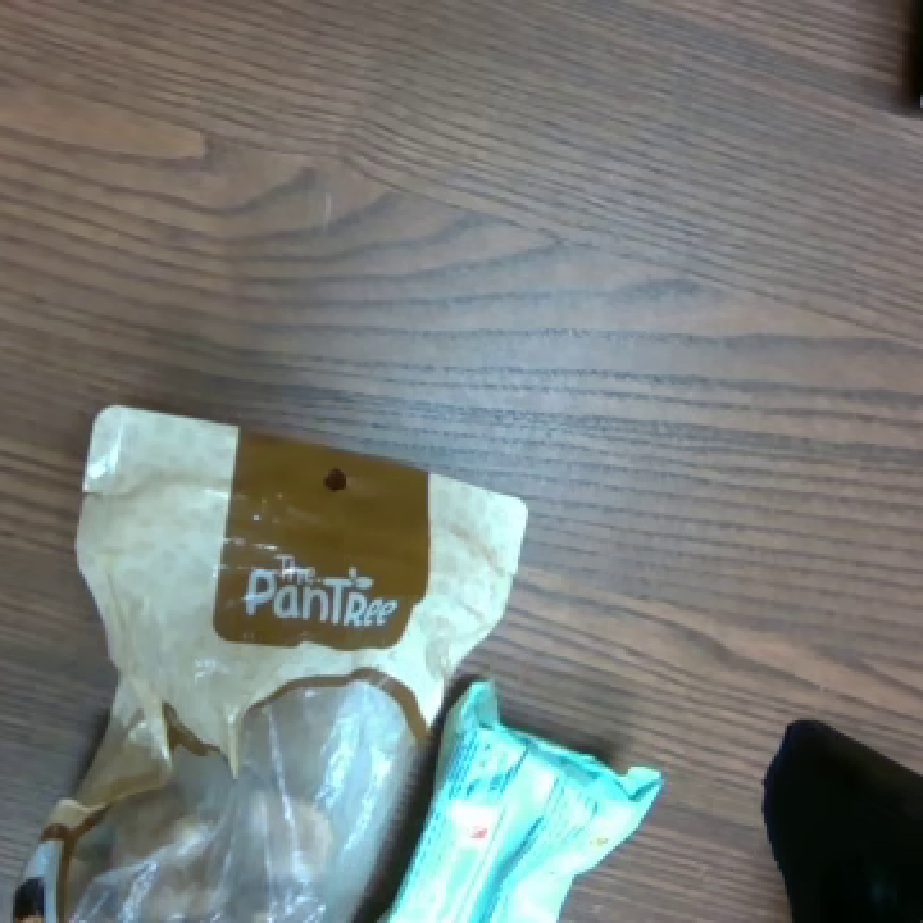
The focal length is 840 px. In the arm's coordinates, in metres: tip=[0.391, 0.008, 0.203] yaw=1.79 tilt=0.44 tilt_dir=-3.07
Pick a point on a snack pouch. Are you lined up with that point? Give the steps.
Snack pouch: at (298, 565)
Where the gripper would land: (325, 565)
Gap right in the image: about -0.008 m
Gap up in the image: about 0.000 m
Image right, in the arm's axes = (cos(yaw), sin(yaw)) = (cos(1.79), sin(1.79)) = (-0.217, 0.976)
Image up, in the arm's axes = (-sin(yaw), cos(yaw)) = (-0.976, -0.217)
Move = gap right * image right + gap up * image up = -0.008 * (-0.217, 0.976) + 0.000 * (-0.976, -0.217) = (0.002, -0.008) m
Target = tip + move = (0.391, 0.008) + (0.002, -0.008) = (0.393, 0.000) m
Length of the move = sqrt(0.002^2 + (-0.008)^2) = 0.008 m
Lined up (within 0.02 m)? 0.008 < 0.02, so yes
